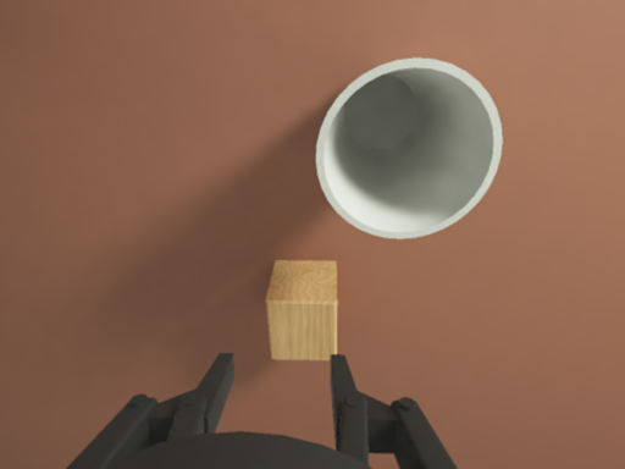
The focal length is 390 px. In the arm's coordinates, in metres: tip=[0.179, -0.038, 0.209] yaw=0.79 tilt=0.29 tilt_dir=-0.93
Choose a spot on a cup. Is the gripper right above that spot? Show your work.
Cup: pixel (409, 148)
Going straight down, the gripper lands at: (305, 212)
Gap right in the image ≈ 0.062 m
Gap up in the image ≈ 0.051 m
Image right, in the arm's axes = (cos(yaw), sin(yaw)) = (cos(0.79), sin(0.79)) = (0.704, 0.710)
Image up, in the arm's axes = (-sin(yaw), cos(yaw)) = (-0.710, 0.704)
Move = gap right × image right + gap up × image up = 0.062 × (0.704, 0.710) + 0.051 × (-0.710, 0.704) = (0.007, 0.080) m
Target = tip + move = (0.179, -0.038) + (0.007, 0.080) = (0.186, 0.042) m
Distance to move = √(0.007² + 0.080²) = 0.080 m
Lined up (within 0.02 m)? 0.080 ≥ 0.02, so no
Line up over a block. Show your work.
Block: pixel (303, 309)
Going straight down, the gripper lands at: (305, 212)
Gap right in the image ≈ 0.002 m
Gap up in the image ≈ -0.043 m
Image right, in the arm's axes = (cos(yaw), sin(yaw)) = (cos(0.79), sin(0.79)) = (0.704, 0.710)
Image up, in the arm's axes = (-sin(yaw), cos(yaw)) = (-0.710, 0.704)
Move = gap right × image right + gap up × image up = 0.002 × (0.704, 0.710) + (-0.043) × (-0.710, 0.704) = (0.032, -0.029) m
Target = tip + move = (0.179, -0.038) + (0.032, -0.029) = (0.211, -0.067) m
Distance to move = √(0.032² + (-0.029)²) = 0.043 m
Already lined up (within 0.02 m)? 0.043 ≥ 0.02, so no
